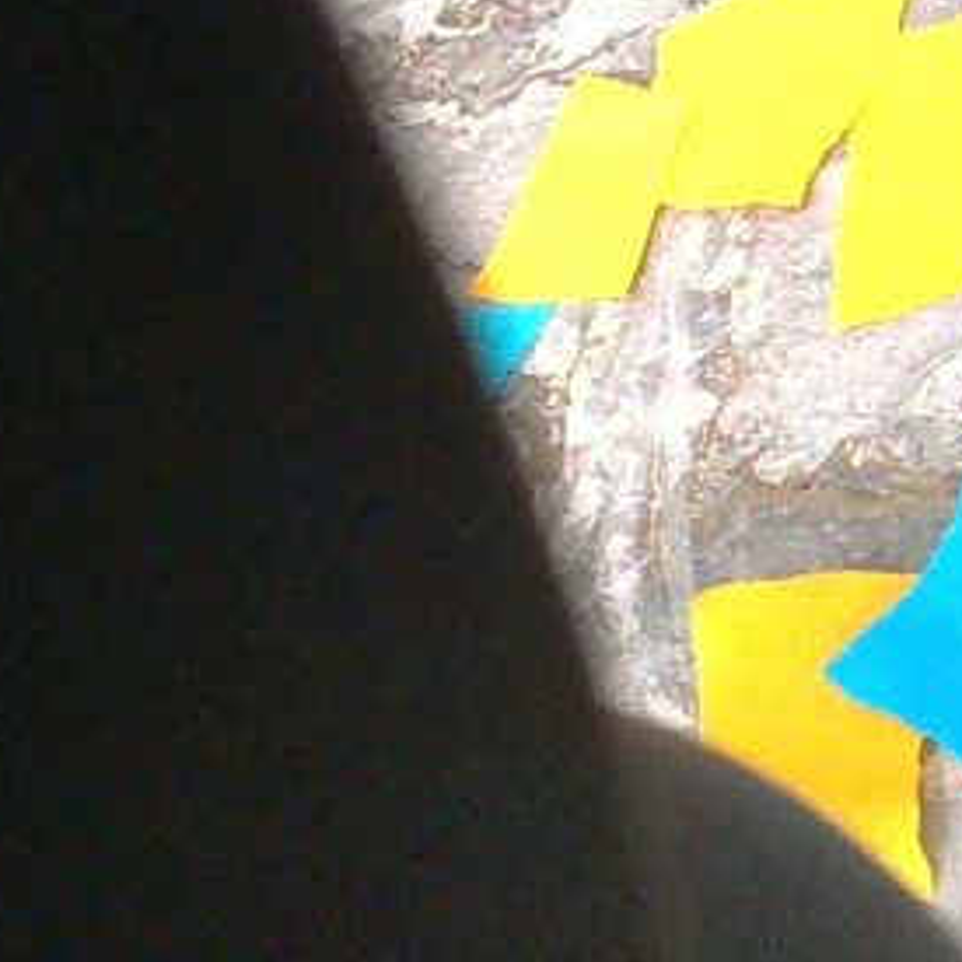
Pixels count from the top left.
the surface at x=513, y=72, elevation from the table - 0.0 in
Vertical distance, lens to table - 10.1 in
